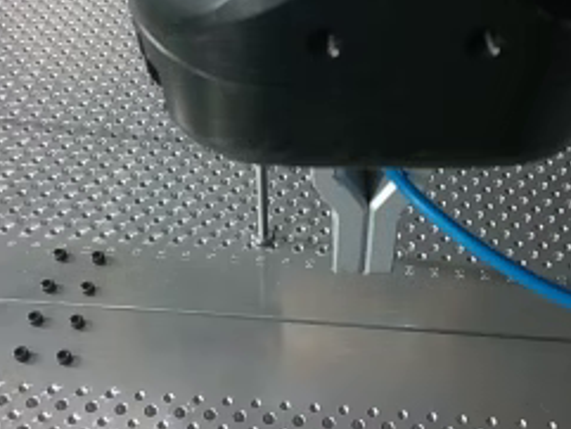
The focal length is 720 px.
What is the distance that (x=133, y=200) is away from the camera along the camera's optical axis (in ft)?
2.05

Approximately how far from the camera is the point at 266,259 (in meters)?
0.57

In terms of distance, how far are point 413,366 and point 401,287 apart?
0.251ft

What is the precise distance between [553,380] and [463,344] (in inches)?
2.50

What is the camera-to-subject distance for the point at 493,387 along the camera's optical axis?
0.48 meters

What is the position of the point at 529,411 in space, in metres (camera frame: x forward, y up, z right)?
(0.471, -0.130, 0.161)

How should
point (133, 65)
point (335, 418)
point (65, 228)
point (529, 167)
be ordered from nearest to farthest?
point (335, 418), point (65, 228), point (529, 167), point (133, 65)

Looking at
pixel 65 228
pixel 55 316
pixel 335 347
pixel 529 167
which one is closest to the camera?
pixel 335 347

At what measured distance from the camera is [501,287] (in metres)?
0.55

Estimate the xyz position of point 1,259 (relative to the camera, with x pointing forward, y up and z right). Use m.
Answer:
(0.578, -0.036, -0.224)

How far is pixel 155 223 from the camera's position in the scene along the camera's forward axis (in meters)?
0.60

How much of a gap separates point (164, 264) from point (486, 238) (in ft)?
0.86

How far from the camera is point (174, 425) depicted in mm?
469

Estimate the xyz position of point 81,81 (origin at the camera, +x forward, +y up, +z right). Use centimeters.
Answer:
(73.2, 13.3, -20.4)

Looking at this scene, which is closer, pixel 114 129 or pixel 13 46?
pixel 114 129

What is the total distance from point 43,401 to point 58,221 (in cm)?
16.7

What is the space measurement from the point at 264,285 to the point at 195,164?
0.15 m

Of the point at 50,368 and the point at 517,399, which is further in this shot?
the point at 50,368

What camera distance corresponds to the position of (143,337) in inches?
20.40

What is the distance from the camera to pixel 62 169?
64.7cm

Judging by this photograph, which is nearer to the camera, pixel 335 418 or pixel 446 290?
pixel 335 418

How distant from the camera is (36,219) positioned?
0.61 metres

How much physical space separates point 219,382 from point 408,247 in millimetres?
194
